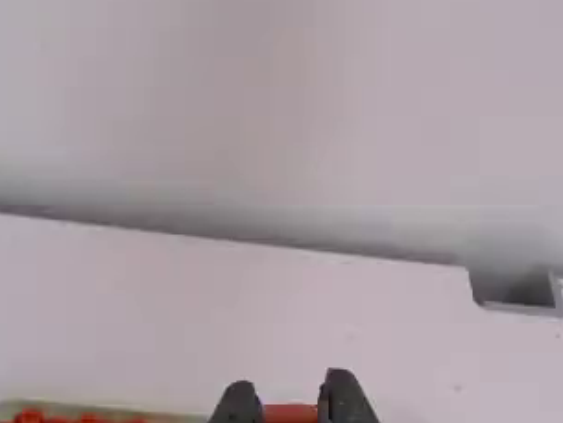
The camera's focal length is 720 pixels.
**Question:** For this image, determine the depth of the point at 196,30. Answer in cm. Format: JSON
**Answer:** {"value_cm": 36.6}

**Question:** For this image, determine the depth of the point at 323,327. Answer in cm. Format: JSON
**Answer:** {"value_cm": 44.7}

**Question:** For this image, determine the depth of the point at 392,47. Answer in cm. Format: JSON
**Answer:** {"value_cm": 37.4}

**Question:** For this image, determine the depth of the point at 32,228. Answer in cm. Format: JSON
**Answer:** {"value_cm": 44.8}

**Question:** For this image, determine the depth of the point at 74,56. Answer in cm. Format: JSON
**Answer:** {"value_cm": 37.8}

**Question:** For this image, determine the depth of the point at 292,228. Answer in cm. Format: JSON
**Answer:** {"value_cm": 49.3}

